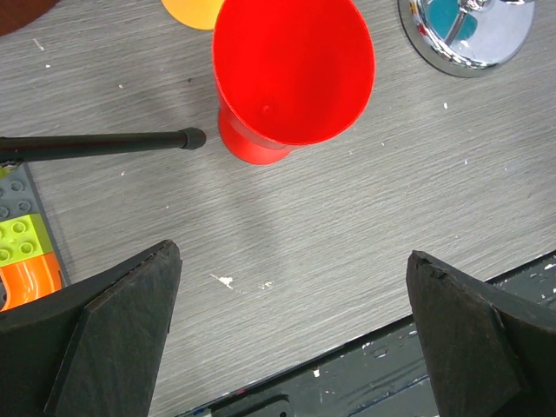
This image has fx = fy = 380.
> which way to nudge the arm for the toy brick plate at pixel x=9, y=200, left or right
Left, as far as I can tell.
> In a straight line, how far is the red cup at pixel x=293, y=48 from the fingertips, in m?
0.146 m in a straight line.
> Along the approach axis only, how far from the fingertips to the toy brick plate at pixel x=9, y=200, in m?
Estimated 0.110 m.
